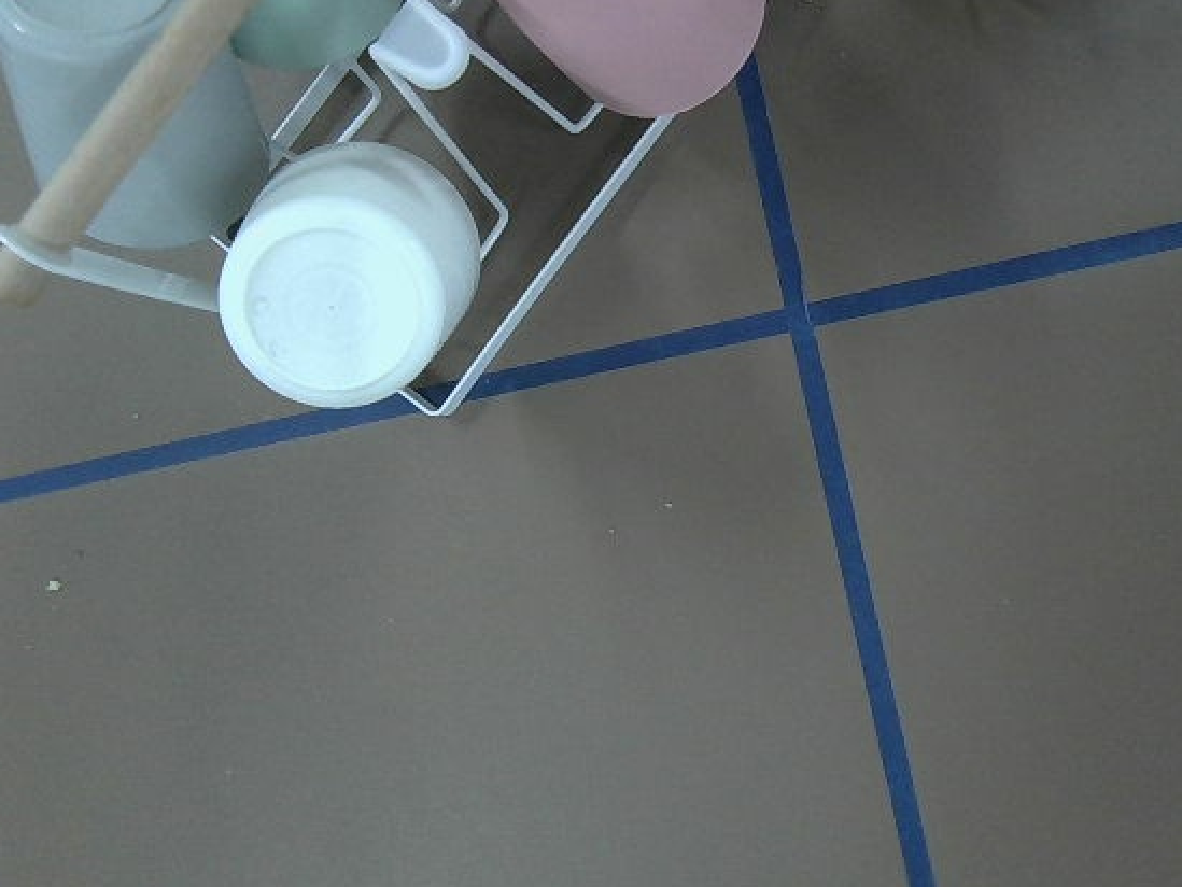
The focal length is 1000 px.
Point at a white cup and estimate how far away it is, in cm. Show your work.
Location: (356, 257)
Endpoints: (250, 210), (443, 339)
Size in pixels = sqrt((443 - 250)**2 + (339 - 210)**2) = 232 px
True size ~ 5.8 cm
Distance = focal length * true size / size in pixels = 1000 * 5.8 / 232 = 25.0 cm
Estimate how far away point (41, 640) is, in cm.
43.6
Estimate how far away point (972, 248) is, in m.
0.392
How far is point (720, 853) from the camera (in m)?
0.396
